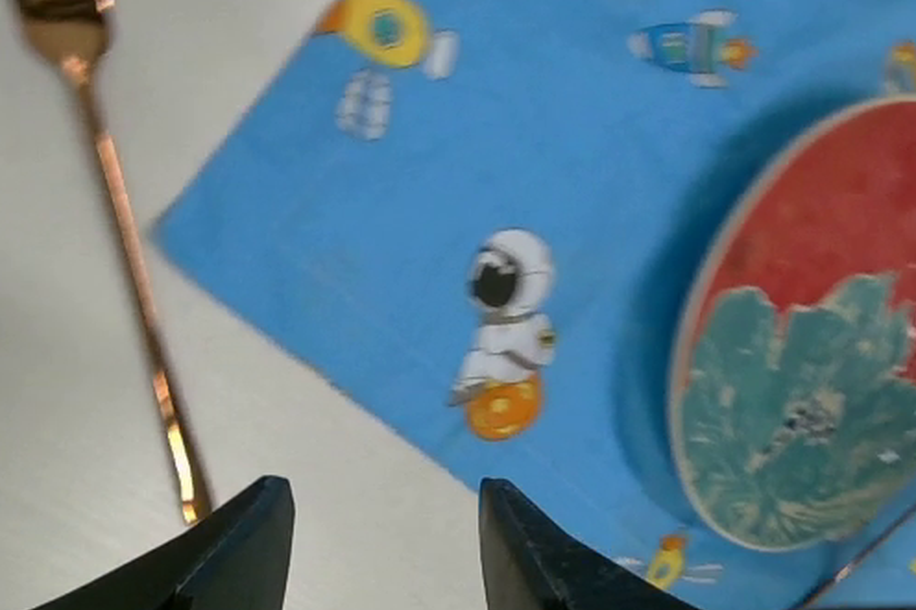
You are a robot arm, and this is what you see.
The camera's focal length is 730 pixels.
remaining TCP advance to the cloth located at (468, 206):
142 mm
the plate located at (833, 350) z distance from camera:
351 mm
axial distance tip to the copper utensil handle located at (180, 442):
70 mm
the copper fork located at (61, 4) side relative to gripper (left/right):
Left
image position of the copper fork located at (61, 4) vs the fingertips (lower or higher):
Higher
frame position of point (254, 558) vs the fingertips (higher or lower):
Lower
